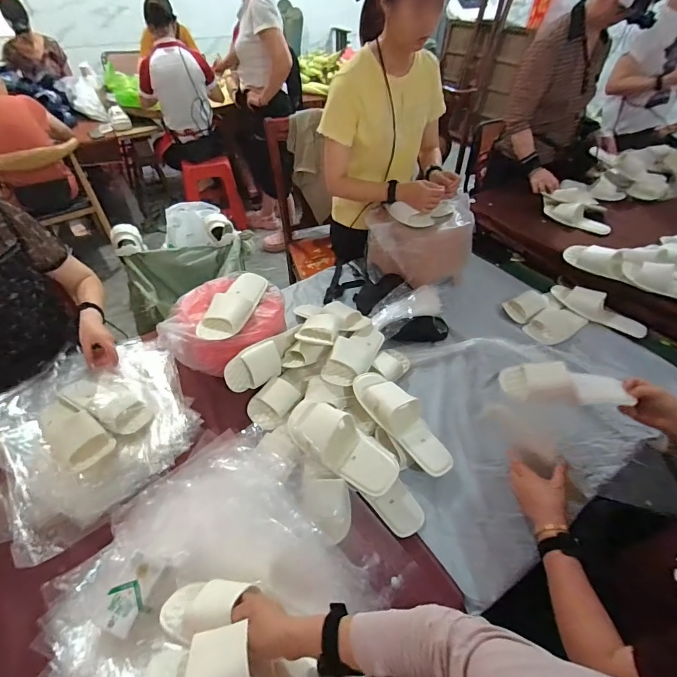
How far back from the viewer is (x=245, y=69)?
166.6 cm

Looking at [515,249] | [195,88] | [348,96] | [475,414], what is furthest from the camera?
[195,88]

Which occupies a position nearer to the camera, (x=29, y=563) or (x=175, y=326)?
(x=29, y=563)

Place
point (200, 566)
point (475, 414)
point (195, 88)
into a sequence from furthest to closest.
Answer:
1. point (195, 88)
2. point (475, 414)
3. point (200, 566)

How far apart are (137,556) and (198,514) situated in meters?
0.108

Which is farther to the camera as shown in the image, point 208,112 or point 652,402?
point 208,112

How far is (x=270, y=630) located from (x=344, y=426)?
38.8 centimetres

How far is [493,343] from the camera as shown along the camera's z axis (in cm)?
102.6

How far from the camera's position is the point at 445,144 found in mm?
1884

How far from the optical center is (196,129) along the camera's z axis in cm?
203.8

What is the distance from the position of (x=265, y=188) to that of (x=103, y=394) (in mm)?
1840

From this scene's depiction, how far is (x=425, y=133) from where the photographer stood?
1176 millimetres

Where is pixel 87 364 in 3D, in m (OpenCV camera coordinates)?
(-0.625, 0.066, 0.929)

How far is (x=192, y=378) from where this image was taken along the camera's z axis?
3.071 feet

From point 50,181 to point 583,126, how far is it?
2.266m

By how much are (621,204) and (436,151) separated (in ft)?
2.351

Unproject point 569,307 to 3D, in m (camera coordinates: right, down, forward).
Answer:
(0.669, -0.087, 1.114)

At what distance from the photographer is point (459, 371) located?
97.9cm

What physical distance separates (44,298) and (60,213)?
48.23 inches

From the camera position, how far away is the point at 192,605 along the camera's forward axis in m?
0.539

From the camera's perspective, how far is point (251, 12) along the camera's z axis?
1.529 meters

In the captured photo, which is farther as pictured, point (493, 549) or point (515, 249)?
point (515, 249)

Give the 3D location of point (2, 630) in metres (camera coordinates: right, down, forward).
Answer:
(-0.533, 0.464, 0.581)
